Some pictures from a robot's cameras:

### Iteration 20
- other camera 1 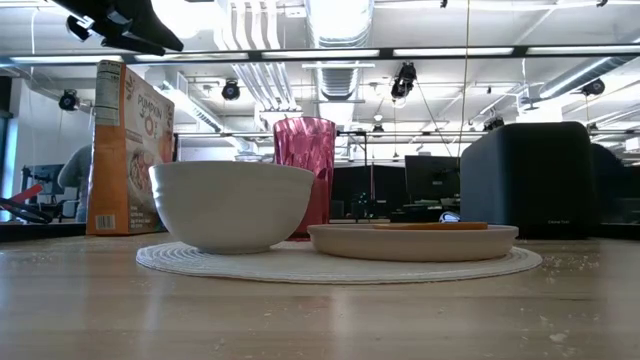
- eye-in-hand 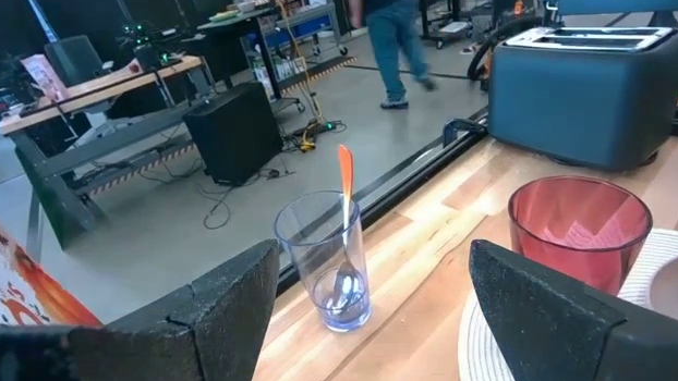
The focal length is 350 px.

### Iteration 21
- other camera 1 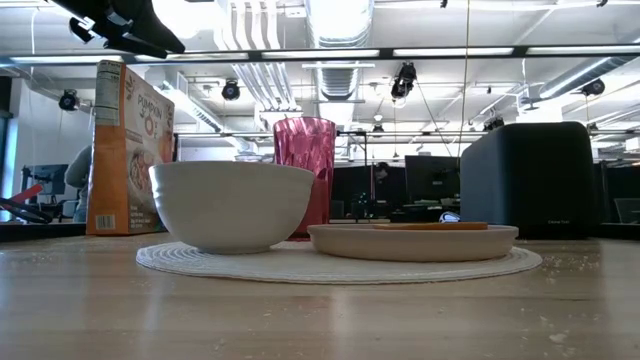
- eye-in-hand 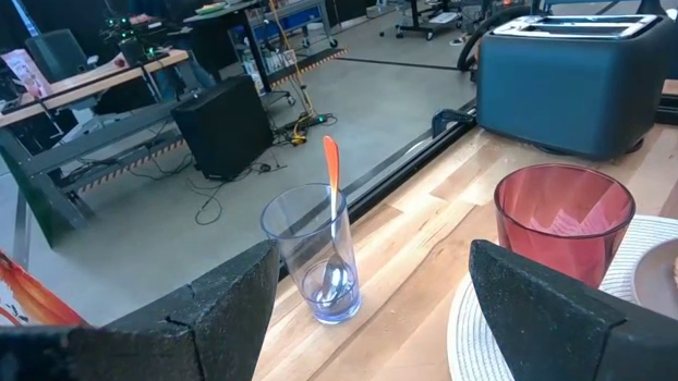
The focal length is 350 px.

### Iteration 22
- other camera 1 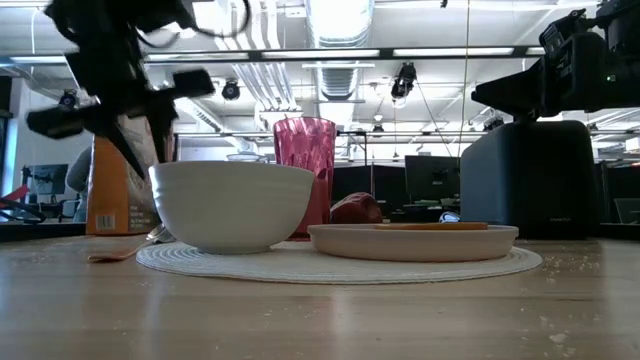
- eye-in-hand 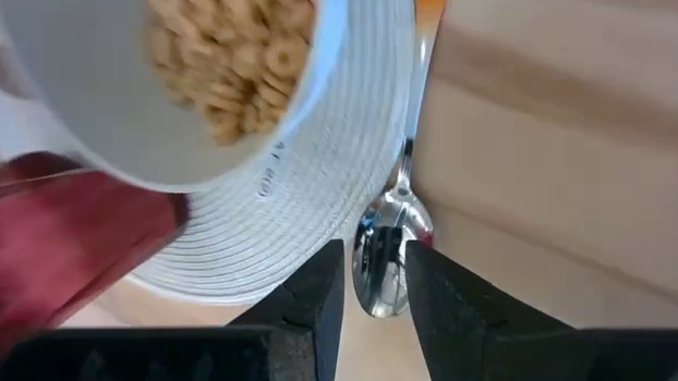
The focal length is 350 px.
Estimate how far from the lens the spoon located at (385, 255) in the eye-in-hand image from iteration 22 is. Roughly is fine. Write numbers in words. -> Seventeen centimetres
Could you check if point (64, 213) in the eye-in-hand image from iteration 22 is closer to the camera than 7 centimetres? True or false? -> False
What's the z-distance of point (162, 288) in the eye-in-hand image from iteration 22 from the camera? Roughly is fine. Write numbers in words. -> Twenty-eight centimetres
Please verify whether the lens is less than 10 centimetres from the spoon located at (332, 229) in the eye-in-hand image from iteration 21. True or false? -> False
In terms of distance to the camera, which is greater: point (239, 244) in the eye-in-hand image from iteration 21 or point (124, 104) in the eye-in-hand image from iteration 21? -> Point (124, 104) in the eye-in-hand image from iteration 21
